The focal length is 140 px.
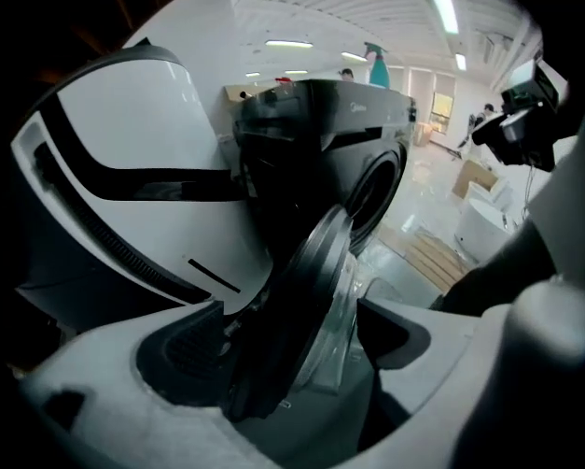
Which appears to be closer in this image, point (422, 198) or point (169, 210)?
point (169, 210)

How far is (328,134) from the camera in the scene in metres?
0.211

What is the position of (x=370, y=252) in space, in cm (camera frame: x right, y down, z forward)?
(52.2, 12.2, 86.4)

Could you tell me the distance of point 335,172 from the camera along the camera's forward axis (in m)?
0.282

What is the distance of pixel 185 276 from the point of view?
11.23 inches

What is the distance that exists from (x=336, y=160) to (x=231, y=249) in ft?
1.159

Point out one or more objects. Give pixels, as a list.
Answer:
- door (303,295)

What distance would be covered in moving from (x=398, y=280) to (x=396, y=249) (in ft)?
0.815

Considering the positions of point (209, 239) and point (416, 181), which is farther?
point (416, 181)

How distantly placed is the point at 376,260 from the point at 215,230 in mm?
907

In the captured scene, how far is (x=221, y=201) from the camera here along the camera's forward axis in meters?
0.315

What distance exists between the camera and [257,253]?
0.509 meters

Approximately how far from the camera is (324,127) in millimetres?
200

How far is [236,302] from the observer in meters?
0.481

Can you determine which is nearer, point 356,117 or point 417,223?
point 356,117

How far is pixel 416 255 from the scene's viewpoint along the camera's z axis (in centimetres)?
84.3

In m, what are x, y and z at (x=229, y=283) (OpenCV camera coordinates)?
(-0.202, 0.159, 0.421)

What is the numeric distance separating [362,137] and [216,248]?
1.423 feet
